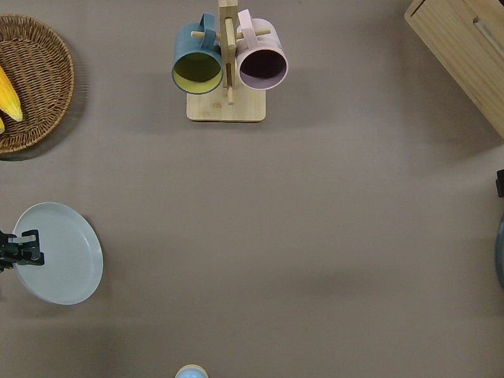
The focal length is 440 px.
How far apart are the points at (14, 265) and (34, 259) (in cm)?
3.1
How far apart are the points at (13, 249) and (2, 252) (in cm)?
1.5
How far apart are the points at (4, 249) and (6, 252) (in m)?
0.012
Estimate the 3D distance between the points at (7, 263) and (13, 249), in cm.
5.6
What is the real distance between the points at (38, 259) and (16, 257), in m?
0.064
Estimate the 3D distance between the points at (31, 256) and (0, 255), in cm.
6.3
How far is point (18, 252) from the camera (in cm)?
67.0
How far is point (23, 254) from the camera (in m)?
0.685
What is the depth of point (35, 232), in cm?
66.2
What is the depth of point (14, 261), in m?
0.672
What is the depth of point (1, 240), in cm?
62.2
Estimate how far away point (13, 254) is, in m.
0.663
